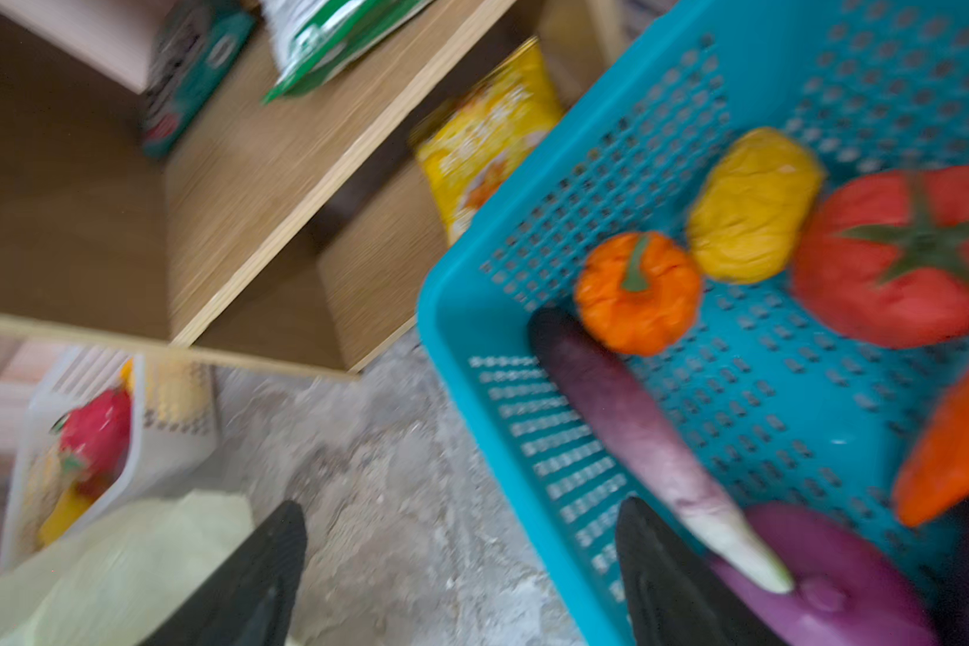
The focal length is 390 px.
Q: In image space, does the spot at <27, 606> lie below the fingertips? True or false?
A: True
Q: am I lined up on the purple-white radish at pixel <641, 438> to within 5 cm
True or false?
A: False
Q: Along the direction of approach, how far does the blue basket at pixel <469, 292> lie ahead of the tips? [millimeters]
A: About 155 mm
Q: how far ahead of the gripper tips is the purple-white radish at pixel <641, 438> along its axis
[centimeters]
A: About 8.8 cm
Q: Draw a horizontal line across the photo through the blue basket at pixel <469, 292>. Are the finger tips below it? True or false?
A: True
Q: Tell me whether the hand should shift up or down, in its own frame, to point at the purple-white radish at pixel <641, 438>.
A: Down
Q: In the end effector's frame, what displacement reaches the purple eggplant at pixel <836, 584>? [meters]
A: Right: 0.152 m, down: 0.078 m and forward: 0.028 m
